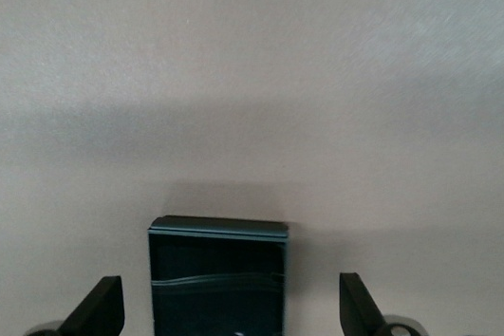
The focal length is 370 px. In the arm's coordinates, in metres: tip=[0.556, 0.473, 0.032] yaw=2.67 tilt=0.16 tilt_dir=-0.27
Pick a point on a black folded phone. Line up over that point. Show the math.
Black folded phone: pixel (218, 293)
Spot straight below the gripper: (240, 260)
Error right in the image: about -0.012 m
Error up in the image: about -0.020 m
Image right, in the arm's axes = (cos(yaw), sin(yaw)) = (cos(2.67), sin(2.67)) = (-0.891, 0.454)
Image up, in the arm's axes = (-sin(yaw), cos(yaw)) = (-0.454, -0.891)
Move = error right * image right + error up * image up = -0.012 * (-0.891, 0.454) + (-0.020) * (-0.454, -0.891) = (0.020, 0.012) m
Target = tip + move = (0.556, 0.473) + (0.020, 0.012) = (0.576, 0.485) m
Distance to move = sqrt(0.020^2 + 0.012^2) = 0.023 m
Lined up to begin with (within 0.02 m)? 0.023 >= 0.02, so no
